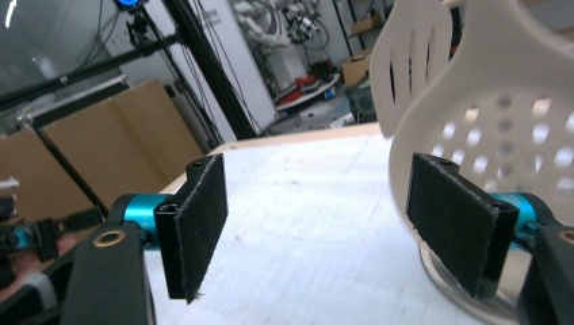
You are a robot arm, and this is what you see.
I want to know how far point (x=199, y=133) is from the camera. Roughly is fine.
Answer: Close to 2.29 m.
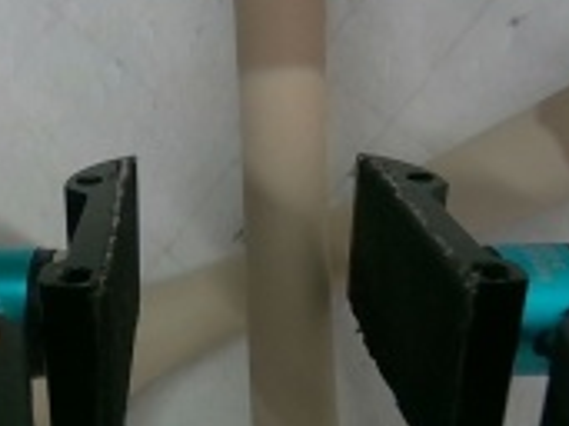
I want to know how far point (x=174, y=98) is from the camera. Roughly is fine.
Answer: Close to 0.15 m.
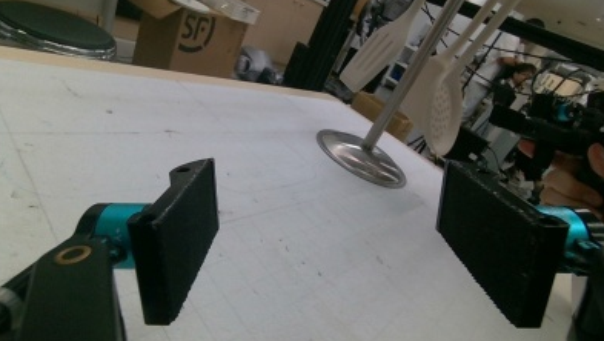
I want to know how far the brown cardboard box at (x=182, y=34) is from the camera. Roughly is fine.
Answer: Close to 1.64 m.
